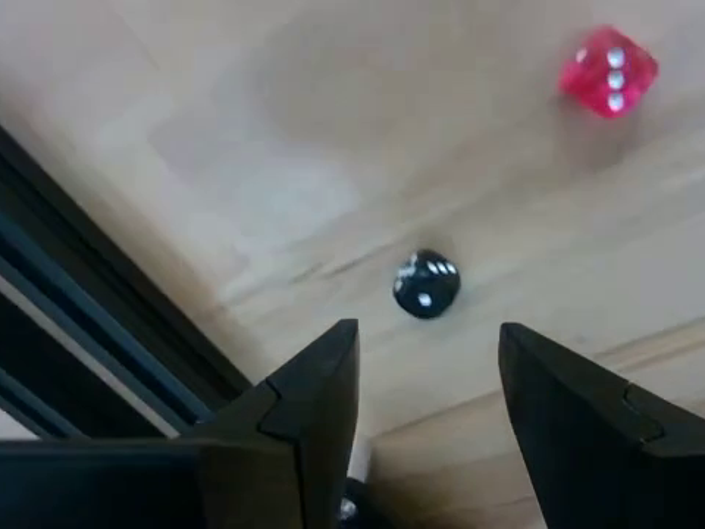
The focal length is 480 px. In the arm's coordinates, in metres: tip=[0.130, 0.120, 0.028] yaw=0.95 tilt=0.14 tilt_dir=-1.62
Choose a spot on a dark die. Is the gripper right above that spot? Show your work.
Dark die: at (429, 276)
Spot straight below the gripper: (432, 292)
Offset right in the picture ≈ -0.001 m
Offset up in the picture ≈ 0.004 m
Picture right, in the arm's axes = (cos(yaw), sin(yaw)) = (cos(0.95), sin(0.95)) = (0.582, 0.813)
Picture up, in the arm's axes = (-sin(yaw), cos(yaw)) = (-0.813, 0.582)
Move = offset right × picture right + offset up × picture up = -0.001 × (0.582, 0.813) + 0.004 × (-0.813, 0.582) = (-0.004, 0.002) m
New position = tip + move = (0.130, 0.120) + (-0.004, 0.002) = (0.126, 0.122) m
Length of the move = √((-0.004)² + 0.002²) = 0.004 m
Lined up (within 0.02 m)? 0.004 < 0.02, so yes
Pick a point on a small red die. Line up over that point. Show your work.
Small red die: at (611, 71)
Spot straight below the gripper: (432, 292)
Offset right in the picture ≈ 0.034 m
Offset up in the picture ≈ 0.060 m
Picture right, in the arm's axes = (cos(yaw), sin(yaw)) = (cos(0.95), sin(0.95)) = (0.582, 0.813)
Picture up, in the arm's axes = (-sin(yaw), cos(yaw)) = (-0.813, 0.582)
Move = offset right × picture right + offset up × picture up = 0.034 × (0.582, 0.813) + 0.060 × (-0.813, 0.582) = (-0.029, 0.063) m
New position = tip + move = (0.130, 0.120) + (-0.029, 0.063) = (0.101, 0.183) m
Length of the move = √((-0.029)² + 0.063²) = 0.069 m
Lined up before moving (within 0.02 m)? 0.069 ≥ 0.02, so no
